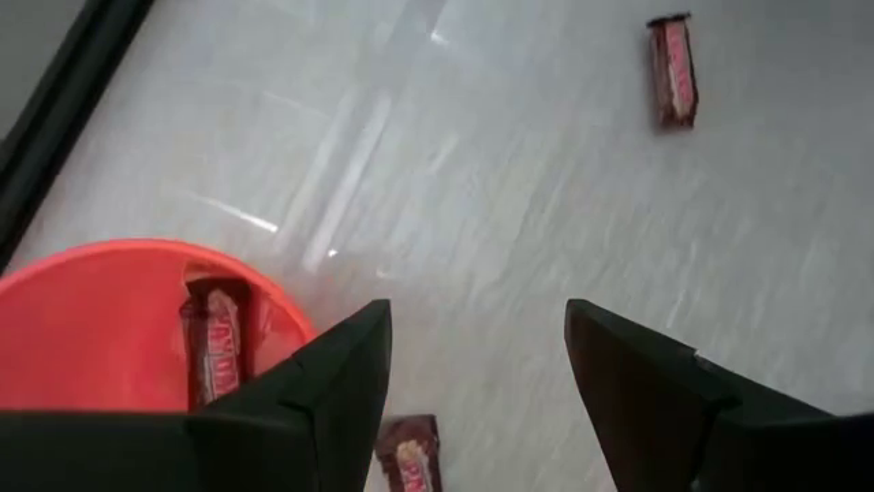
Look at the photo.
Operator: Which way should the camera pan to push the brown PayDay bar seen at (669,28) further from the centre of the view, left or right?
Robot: Left.
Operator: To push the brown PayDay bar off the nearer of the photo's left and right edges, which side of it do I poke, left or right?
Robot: Left.
